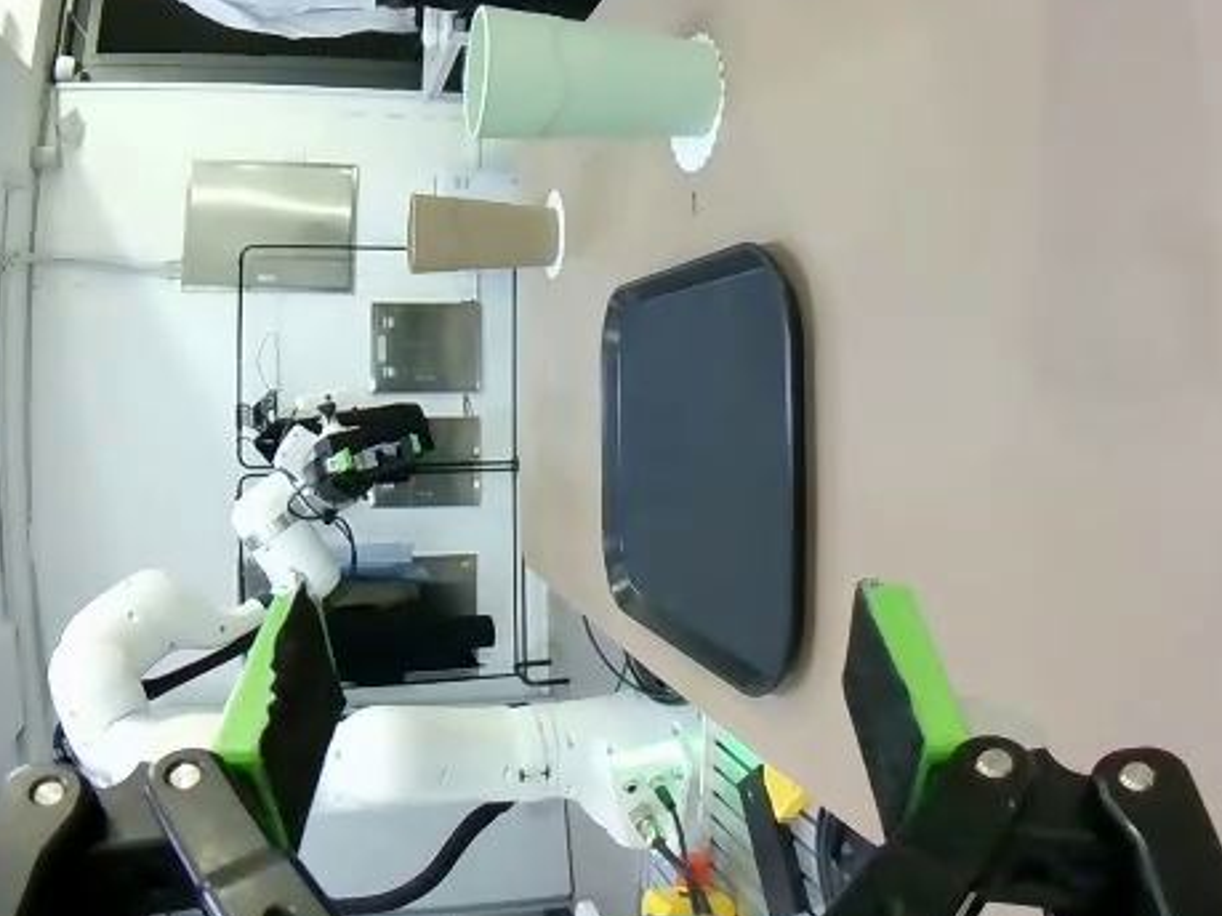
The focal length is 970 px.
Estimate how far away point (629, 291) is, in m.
0.74
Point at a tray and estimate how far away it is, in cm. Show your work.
Location: (704, 456)
Edge pixels: (706, 256), (706, 669)
Size in pixels = 669 - 256 = 413 px
True size ≈ 26.3 cm
Depth = focal length · true size / size in pixels = 970 · 26.3 / 413 = 61.8 cm
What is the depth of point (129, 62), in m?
4.21
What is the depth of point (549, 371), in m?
1.07
